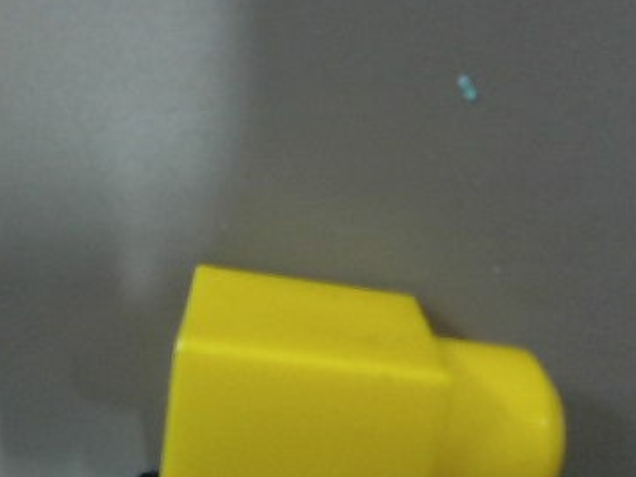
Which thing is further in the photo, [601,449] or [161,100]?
[601,449]

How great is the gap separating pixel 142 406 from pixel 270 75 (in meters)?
0.068

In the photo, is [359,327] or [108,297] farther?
[108,297]

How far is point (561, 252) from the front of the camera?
149 mm

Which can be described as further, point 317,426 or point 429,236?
point 429,236

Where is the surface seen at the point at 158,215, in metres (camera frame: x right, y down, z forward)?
(-0.029, -0.004, 0.147)

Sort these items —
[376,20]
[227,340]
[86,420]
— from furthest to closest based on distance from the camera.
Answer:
[86,420] → [376,20] → [227,340]

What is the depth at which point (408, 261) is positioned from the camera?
14.9 centimetres

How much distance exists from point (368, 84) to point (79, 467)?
0.309 ft

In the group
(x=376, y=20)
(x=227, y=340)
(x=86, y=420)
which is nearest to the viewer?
(x=227, y=340)

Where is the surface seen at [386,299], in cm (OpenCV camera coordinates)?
(1.2, 1.0, 14.2)

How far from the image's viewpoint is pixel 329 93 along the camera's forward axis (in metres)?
0.140

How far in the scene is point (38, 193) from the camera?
0.146 m

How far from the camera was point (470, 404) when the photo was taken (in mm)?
129

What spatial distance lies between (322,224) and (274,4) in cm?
3.9

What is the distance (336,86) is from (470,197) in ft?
0.100

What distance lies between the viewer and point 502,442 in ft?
0.421

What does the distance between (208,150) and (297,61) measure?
0.072 ft

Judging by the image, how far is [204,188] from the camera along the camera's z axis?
14.5 cm

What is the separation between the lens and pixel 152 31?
13.7cm

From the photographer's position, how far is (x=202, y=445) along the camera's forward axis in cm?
11.7

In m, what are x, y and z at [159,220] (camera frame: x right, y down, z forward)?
(-0.028, -0.003, 0.147)

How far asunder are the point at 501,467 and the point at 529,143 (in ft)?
0.175
